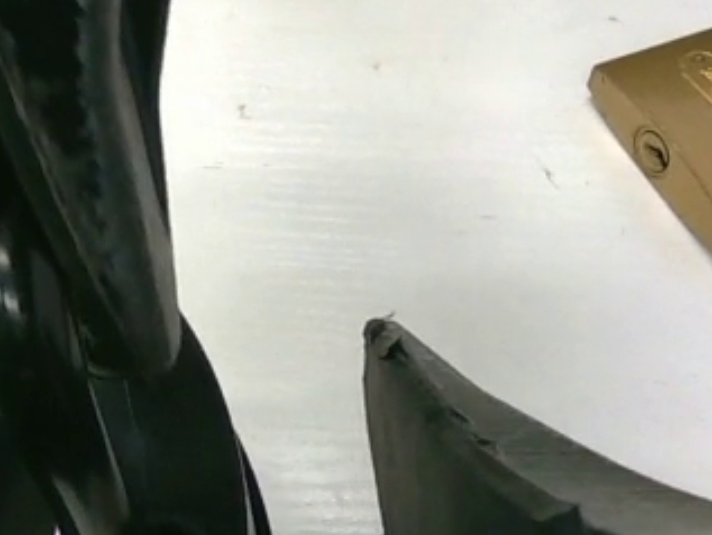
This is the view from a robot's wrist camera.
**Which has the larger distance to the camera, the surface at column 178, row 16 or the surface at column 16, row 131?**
the surface at column 178, row 16

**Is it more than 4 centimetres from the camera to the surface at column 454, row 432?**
yes

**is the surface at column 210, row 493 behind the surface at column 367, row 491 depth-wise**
no

